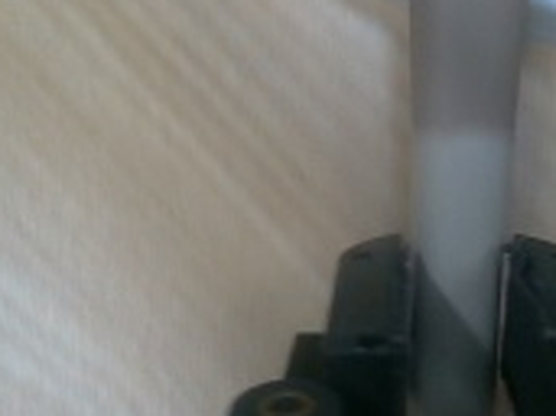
Which is the far one, the spot at pixel (x=554, y=287) or the spot at pixel (x=401, y=105)?
[A] the spot at pixel (x=554, y=287) [B] the spot at pixel (x=401, y=105)
[B]

What's the depth to the spot at pixel (x=164, y=355)?
[A] 0.02 m [B] 0.07 m [C] 0.04 m [D] 0.12 m
[D]

What's the depth to the spot at pixel (x=167, y=40)?
[A] 0.26 m [B] 0.13 m
[B]

Length of the straight line joining the spot at pixel (x=401, y=105) and the spot at pixel (x=320, y=242)? Answer in metres. Round it.
0.03 m

Depth of the spot at pixel (x=157, y=147) from the viewer?
[A] 0.13 m [B] 0.23 m
[A]

What depth would a depth sensor at the camera report for the spot at pixel (x=320, y=242)?
[A] 0.12 m [B] 0.20 m
[A]

